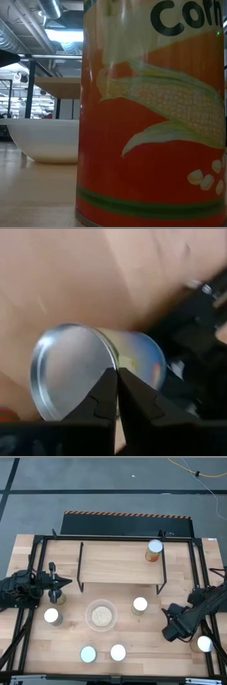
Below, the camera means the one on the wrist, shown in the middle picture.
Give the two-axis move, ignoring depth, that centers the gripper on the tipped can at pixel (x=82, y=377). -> left by 0.022 meters; down by 0.011 meters
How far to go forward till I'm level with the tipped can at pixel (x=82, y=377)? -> 0.018 meters
